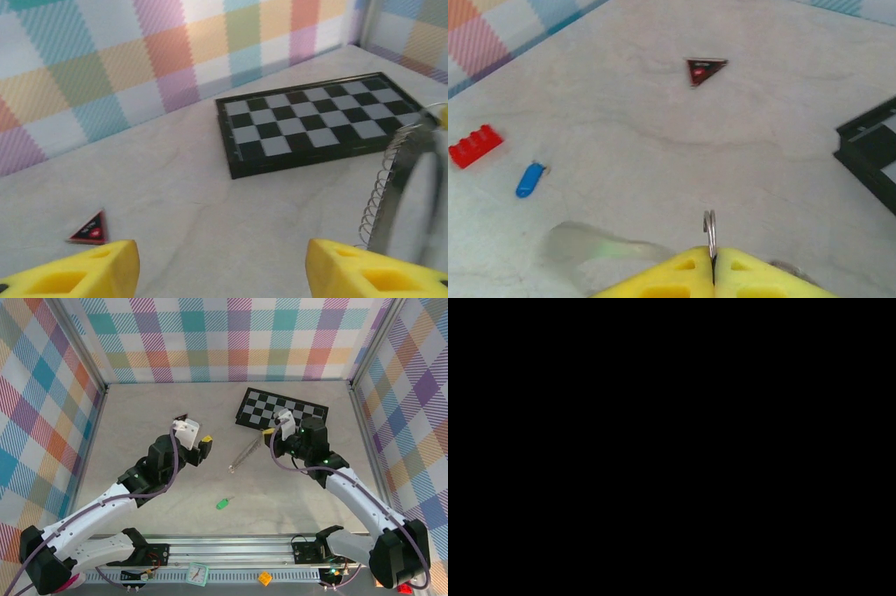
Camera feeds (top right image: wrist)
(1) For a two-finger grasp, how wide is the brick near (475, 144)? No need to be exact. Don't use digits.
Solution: four centimetres
